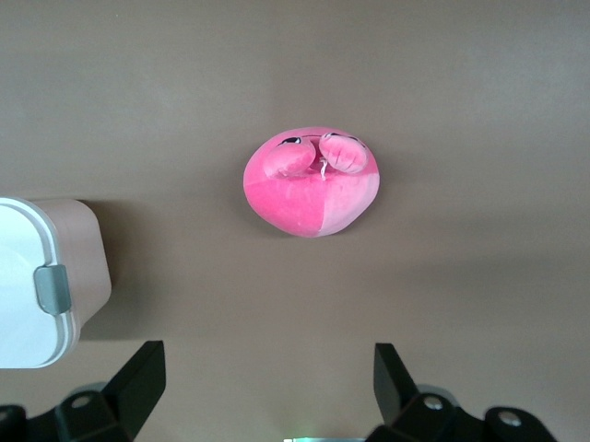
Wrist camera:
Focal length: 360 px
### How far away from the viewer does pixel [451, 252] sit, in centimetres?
~58.2cm.

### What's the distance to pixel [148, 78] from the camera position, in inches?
~21.5in.

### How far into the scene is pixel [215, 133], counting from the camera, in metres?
~0.559m.

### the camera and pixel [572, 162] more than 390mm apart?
Yes.

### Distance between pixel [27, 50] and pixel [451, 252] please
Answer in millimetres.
~740mm.

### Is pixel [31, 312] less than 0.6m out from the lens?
Yes.

